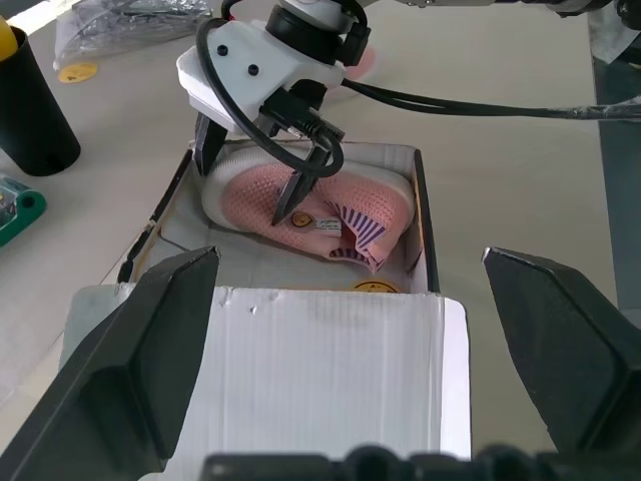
depth to the spot at column 355, row 320 (mm)	208
further back: the spot at column 341, row 56 or the pink shoe located at column 321, row 204	pink shoe located at column 321, row 204
estimated depth of the spot at column 228, row 265 (mm)	303
camera range to the spot at column 226, row 390 (mm)	213
Distance (the spot at column 355, row 320, the pink shoe located at column 321, row 204) (mm)	110
